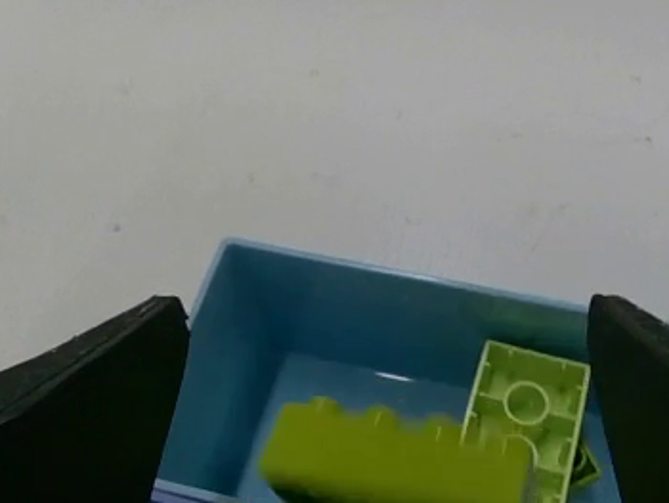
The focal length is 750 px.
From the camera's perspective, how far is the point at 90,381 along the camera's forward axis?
0.112 meters

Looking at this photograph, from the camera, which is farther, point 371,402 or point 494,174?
point 494,174

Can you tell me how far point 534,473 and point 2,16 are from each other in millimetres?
368

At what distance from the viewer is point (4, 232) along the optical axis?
13.11 inches

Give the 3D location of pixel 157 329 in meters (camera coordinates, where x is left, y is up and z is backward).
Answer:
(0.032, -0.014, -0.140)

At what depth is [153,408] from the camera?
0.454 feet

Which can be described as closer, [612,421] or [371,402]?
[612,421]

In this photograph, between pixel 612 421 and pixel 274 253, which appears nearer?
pixel 612 421

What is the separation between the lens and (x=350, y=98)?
0.354 m

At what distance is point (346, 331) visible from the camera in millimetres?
252

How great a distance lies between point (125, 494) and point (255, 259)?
0.110m

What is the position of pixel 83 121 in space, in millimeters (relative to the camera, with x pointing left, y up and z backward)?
(118, 62, -365)

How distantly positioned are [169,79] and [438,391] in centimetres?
21.0

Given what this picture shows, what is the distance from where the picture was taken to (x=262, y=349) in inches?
10.46

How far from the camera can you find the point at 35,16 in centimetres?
41.3

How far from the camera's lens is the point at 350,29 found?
0.381 meters

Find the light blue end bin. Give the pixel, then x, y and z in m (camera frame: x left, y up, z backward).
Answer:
(350, 337), at (-0.006, -0.029, -0.254)

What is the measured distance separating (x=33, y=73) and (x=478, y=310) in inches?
10.95
